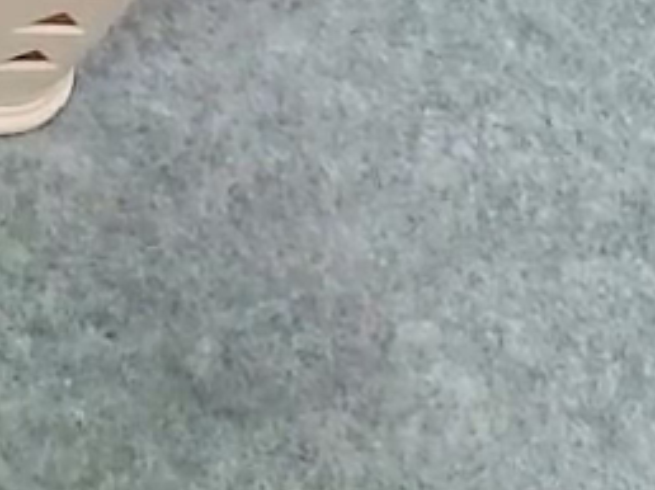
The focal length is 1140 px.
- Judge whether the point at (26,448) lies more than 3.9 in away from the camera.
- Yep
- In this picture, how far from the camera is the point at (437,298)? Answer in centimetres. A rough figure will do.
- Looks like 31 cm.
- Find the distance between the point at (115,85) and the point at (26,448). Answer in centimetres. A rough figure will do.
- About 9 cm apart.
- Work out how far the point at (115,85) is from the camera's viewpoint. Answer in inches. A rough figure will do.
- Approximately 11 in.
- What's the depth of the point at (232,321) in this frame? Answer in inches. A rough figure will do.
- Somewhere near 11 in.
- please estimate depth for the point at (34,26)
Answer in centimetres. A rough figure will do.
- About 22 cm from the camera.
